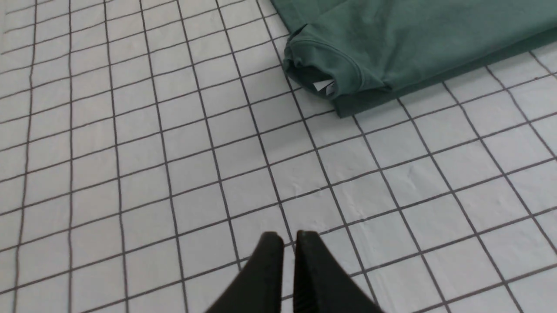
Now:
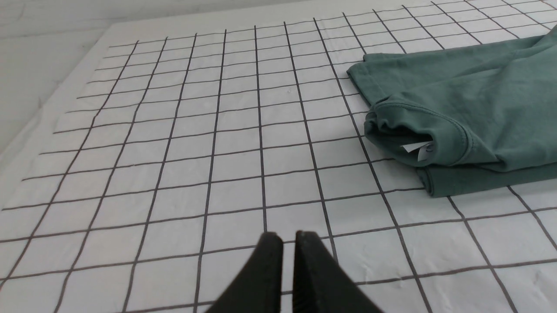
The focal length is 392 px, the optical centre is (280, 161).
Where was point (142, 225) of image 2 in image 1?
[115, 180]
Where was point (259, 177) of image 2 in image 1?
[203, 120]
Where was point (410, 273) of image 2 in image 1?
[325, 184]
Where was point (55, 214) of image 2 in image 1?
[35, 183]
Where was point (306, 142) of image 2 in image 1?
[237, 77]
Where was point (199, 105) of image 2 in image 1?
[128, 47]
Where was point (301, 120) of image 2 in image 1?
[229, 52]
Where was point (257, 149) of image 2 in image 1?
[196, 91]
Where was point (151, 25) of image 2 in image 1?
out of view
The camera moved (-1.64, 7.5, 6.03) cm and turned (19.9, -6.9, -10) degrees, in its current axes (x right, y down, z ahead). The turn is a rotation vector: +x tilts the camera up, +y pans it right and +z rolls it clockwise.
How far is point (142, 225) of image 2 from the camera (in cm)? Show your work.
Match in image 1: (115, 180)
Lens distortion: small
With the camera's turn undone = (115, 180) rotated by (-19.9, 6.9, 10) degrees = (146, 293)
Shift in y = 293 − 225 = 68 px
Pixels from centre = 293 − 161 = 132 px
Depth = (focal length × move down − pixels from centre × move ahead) ÷ shift = (392 × 7.5 − 132 × 6.03) ÷ 68 = (2940 − 795.96) ÷ 68 = 2144.04 ÷ 68 = 31.5 cm
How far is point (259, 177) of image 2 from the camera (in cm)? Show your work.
Match in image 1: (203, 120)
Lens distortion: small
With the camera's turn undone = (203, 120) rotated by (-19.9, 6.9, 10) degrees = (247, 248)
Shift in y = 248 − 177 = 71 px
Pixels from centre = 248 − 161 = 87 px
Depth = (focal length × move down − pixels from centre × move ahead) ÷ shift = (392 × 7.5 − 87 × 6.03) ÷ 71 = (2940 − 524.61) ÷ 71 = 2415.39 ÷ 71 = 34.0 cm
